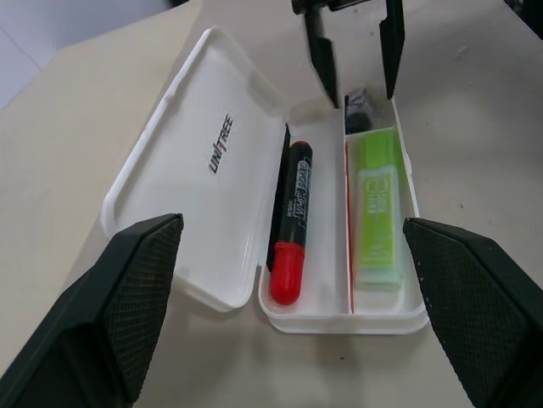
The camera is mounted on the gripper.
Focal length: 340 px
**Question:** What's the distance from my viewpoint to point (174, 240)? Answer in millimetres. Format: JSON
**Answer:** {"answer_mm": 95}

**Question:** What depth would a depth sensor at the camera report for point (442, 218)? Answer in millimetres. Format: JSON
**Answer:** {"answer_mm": 178}

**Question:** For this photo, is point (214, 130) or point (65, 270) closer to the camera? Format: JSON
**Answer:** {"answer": "point (214, 130)"}

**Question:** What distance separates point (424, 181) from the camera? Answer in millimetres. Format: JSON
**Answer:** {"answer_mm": 199}

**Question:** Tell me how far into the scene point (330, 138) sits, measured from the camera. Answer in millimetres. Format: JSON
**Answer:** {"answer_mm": 245}

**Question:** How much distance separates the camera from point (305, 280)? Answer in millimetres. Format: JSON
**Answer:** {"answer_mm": 183}

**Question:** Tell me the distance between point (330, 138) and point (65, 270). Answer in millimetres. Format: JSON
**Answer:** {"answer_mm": 226}

